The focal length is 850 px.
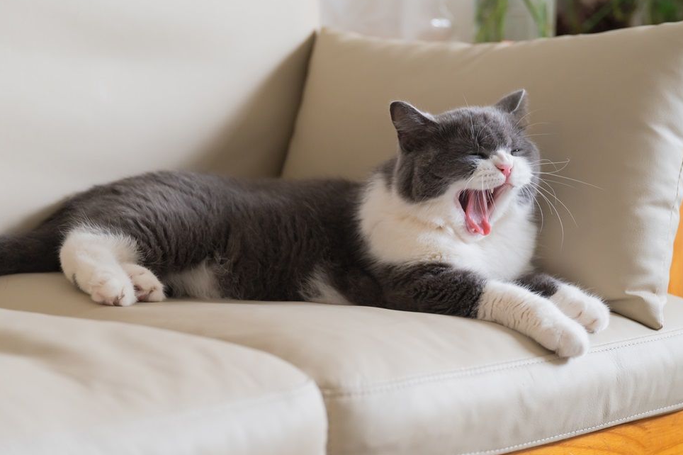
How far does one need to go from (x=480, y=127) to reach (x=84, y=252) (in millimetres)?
687

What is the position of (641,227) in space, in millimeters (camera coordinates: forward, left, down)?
(1351, -480, 1)

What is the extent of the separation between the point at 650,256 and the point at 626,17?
154cm

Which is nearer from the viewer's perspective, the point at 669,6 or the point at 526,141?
the point at 526,141

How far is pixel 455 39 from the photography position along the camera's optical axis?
2.71 meters

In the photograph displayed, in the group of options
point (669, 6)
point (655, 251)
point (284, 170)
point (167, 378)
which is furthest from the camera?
point (669, 6)

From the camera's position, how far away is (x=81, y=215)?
1531 millimetres

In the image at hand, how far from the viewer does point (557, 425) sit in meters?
1.13

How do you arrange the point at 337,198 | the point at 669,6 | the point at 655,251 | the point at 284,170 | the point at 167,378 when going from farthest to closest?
the point at 669,6 → the point at 284,170 → the point at 337,198 → the point at 655,251 → the point at 167,378

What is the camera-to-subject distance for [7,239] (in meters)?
1.52

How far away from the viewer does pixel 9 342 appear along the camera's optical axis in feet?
3.27

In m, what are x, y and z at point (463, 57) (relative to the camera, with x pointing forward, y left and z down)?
(1.67, -0.24, -0.34)

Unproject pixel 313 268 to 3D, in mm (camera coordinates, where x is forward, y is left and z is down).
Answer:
(1529, 51, 74)

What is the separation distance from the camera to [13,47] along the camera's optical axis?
5.13 feet

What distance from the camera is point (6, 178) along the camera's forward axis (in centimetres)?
157

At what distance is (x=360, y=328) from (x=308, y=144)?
2.73 ft

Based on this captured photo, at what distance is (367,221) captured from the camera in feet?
4.89

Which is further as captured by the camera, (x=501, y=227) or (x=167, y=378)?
(x=501, y=227)

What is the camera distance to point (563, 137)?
4.77ft

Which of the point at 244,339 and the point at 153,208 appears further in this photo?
the point at 153,208

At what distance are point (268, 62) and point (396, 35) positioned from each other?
71 centimetres

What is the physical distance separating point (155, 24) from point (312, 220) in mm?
541

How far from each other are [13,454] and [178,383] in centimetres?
19
